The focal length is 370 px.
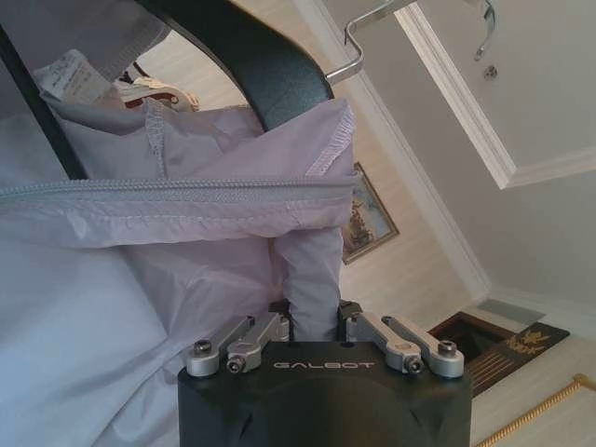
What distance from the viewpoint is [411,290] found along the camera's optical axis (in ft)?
11.693

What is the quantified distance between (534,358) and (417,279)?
132.0cm

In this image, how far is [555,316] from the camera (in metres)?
2.609

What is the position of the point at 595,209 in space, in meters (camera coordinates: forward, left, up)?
(1.985, -1.661, 0.090)

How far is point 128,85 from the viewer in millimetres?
2786

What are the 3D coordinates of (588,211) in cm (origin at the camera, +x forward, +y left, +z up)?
(203.1, -165.8, 8.2)

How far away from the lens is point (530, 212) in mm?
2475

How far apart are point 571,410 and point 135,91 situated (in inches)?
134.12

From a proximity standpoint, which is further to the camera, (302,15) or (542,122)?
(302,15)

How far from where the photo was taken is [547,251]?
254.6 centimetres

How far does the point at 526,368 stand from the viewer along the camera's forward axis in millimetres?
2314

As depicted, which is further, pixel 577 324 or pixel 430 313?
pixel 430 313

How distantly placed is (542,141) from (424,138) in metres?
1.091

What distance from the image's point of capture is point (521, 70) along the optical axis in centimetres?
208.1

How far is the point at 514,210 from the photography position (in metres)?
2.620

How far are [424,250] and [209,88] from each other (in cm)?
263.1

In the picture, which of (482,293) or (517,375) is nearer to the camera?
(517,375)
